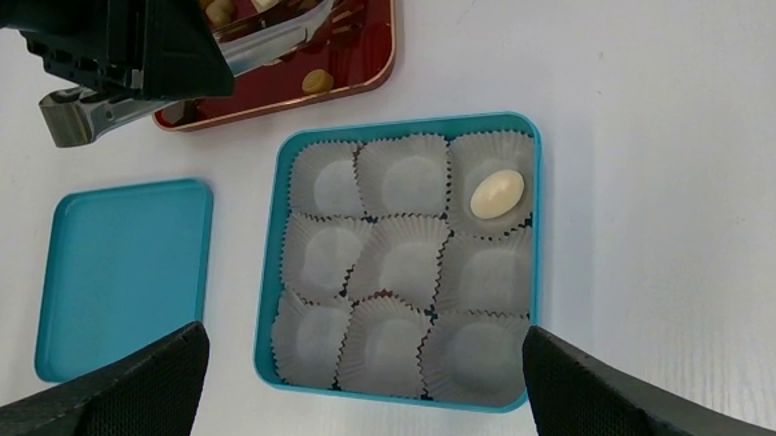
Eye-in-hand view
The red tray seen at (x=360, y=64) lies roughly 34 centimeters from the fingertips.
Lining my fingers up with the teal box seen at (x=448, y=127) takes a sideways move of 5 centimeters right.
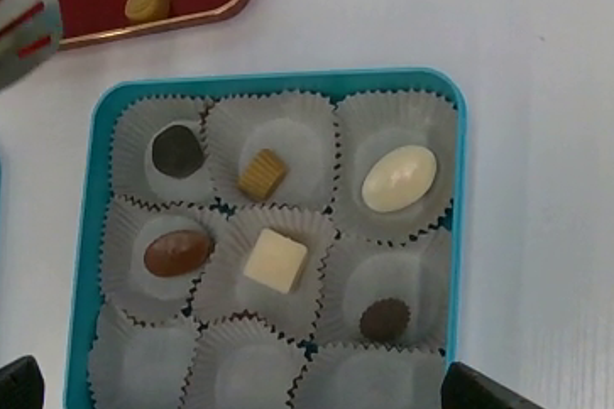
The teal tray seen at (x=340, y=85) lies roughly 22 centimeters from the fingertips.
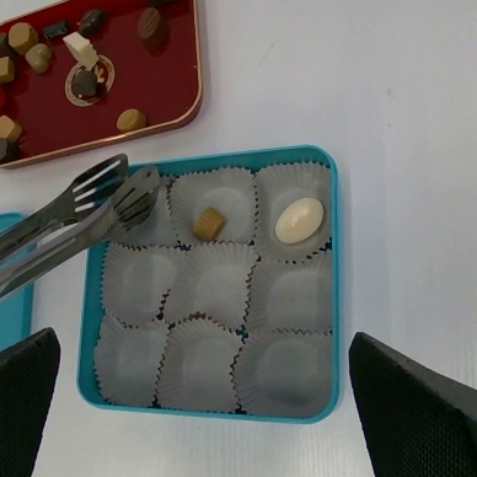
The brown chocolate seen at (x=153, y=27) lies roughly 38 centimeters from the fingertips.
